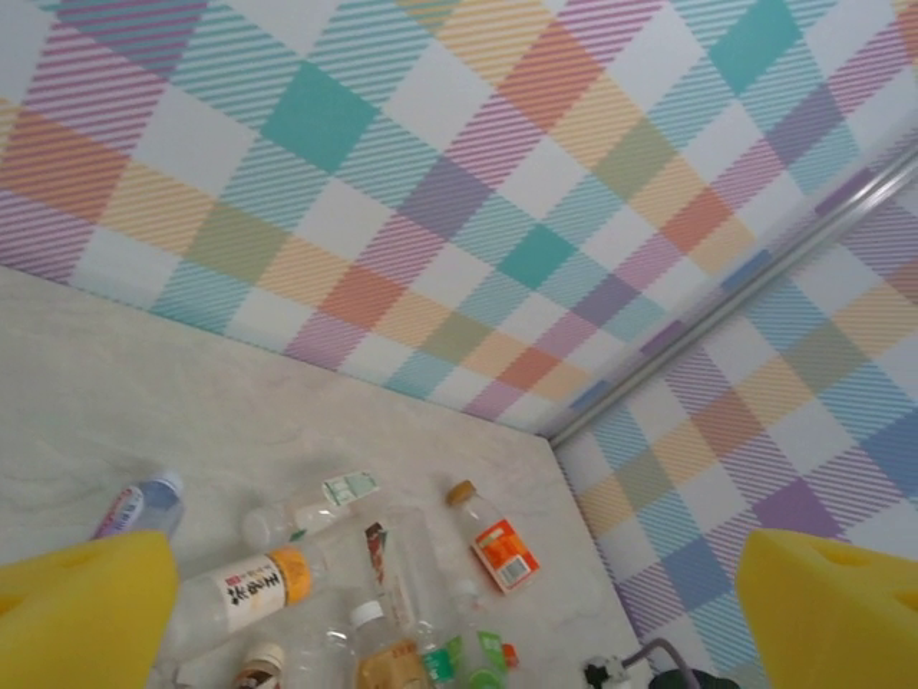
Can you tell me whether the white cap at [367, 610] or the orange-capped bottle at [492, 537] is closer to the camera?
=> the white cap
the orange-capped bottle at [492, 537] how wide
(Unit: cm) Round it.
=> 6 centimeters
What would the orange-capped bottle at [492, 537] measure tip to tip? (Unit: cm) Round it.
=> 15 centimeters
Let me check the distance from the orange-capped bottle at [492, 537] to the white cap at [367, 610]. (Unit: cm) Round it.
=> 24 centimeters
